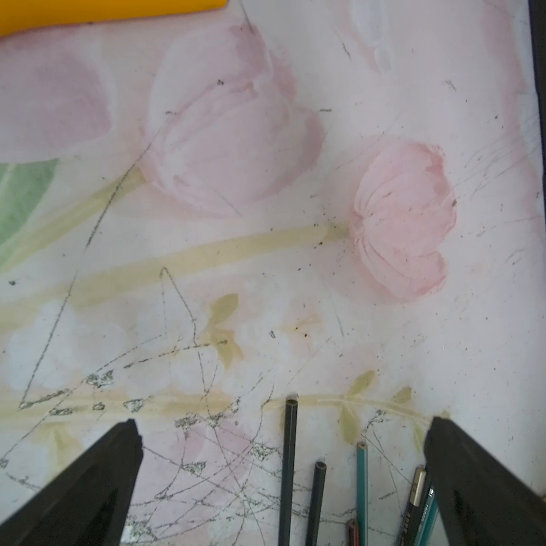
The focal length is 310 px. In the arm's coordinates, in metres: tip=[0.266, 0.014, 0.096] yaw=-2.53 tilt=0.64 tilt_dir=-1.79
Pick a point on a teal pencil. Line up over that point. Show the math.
Teal pencil: pixel (361, 446)
Going straight down, the gripper lands at: (212, 359)
Gap right in the image ≈ 0.103 m
Gap up in the image ≈ -0.074 m
Image right, in the arm's axes = (cos(yaw), sin(yaw)) = (cos(-2.53), sin(-2.53)) = (-0.819, -0.574)
Image up, in the arm's axes = (-sin(yaw), cos(yaw)) = (0.574, -0.819)
Move = gap right × image right + gap up × image up = 0.103 × (-0.819, -0.574) + (-0.074) × (0.574, -0.819) = (-0.127, 0.001) m
Goal = tip + move = (0.266, 0.014) + (-0.127, 0.001) = (0.139, 0.015) m
Length of the move = √((-0.127)² + 0.001²) = 0.127 m
Lined up before the move (within 0.02 m)? 0.127 ≥ 0.02, so no
